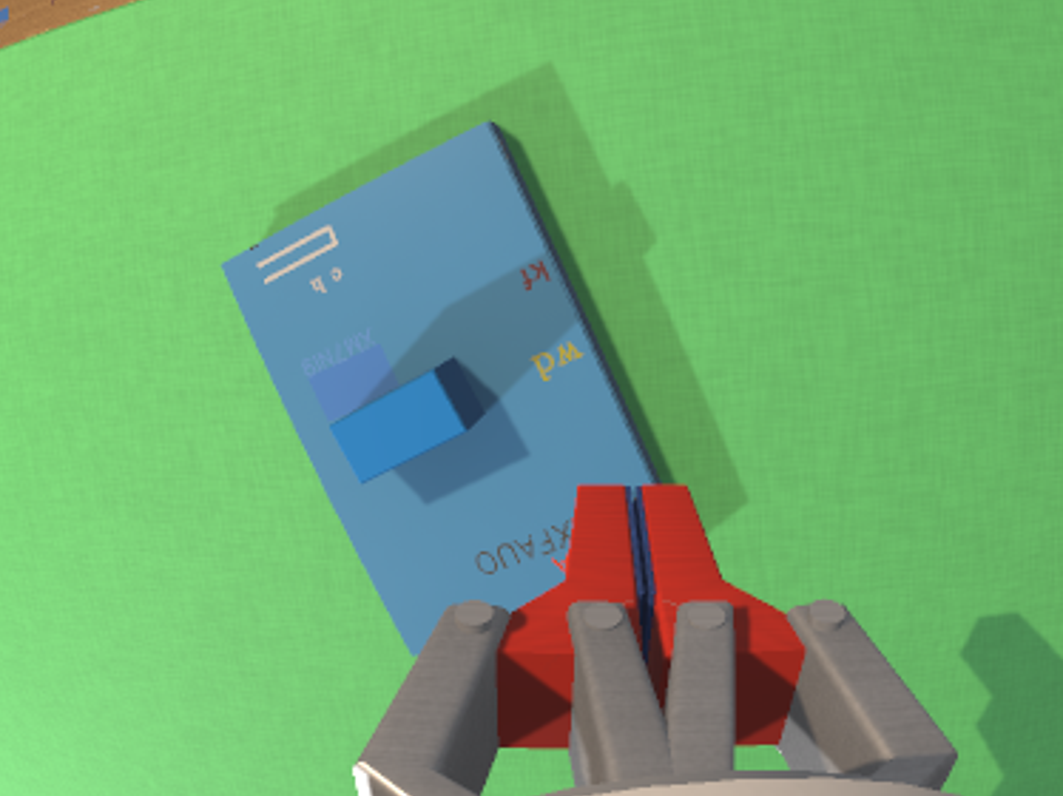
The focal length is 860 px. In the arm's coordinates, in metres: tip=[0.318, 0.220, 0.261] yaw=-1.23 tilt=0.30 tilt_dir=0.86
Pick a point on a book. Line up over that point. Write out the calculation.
Book: pixel (413, 311)
Where the gripper would land: (663, 350)
Gap right in the picture ≈ -0.087 m
Gap up in the picture ≈ 0.012 m
Picture right, in the arm's axes = (cos(yaw), sin(yaw)) = (cos(-1.23), sin(-1.23)) = (0.334, -0.942)
Picture up, in the arm's axes = (-sin(yaw), cos(yaw)) = (0.942, 0.334)
Move = gap right × picture right + gap up × picture up = -0.087 × (0.334, -0.942) + 0.012 × (0.942, 0.334) = (-0.018, 0.086) m
New position = tip + move = (0.318, 0.220) + (-0.018, 0.086) = (0.300, 0.306) m
Length of the move = √((-0.018)² + 0.086²) = 0.088 m
Lined up before moving (within 0.02 m)? 0.088 ≥ 0.02, so no
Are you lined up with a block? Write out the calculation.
Block: pixel (407, 422)
Where the gripper would land: (663, 350)
Gap right in the picture ≈ -0.081 m
Gap up in the picture ≈ -0.021 m
Picture right, in the arm's axes = (cos(yaw), sin(yaw)) = (cos(-1.23), sin(-1.23)) = (0.334, -0.942)
Picture up, in the arm's axes = (-sin(yaw), cos(yaw)) = (0.942, 0.334)
Move = gap right × picture right + gap up × picture up = -0.081 × (0.334, -0.942) + (-0.021) × (0.942, 0.334) = (-0.047, 0.069) m
New position = tip + move = (0.318, 0.220) + (-0.047, 0.069) = (0.271, 0.289) m
Length of the move = √((-0.047)² + 0.069²) = 0.083 m
Lined up (within 0.02 m)? 0.083 ≥ 0.02, so no
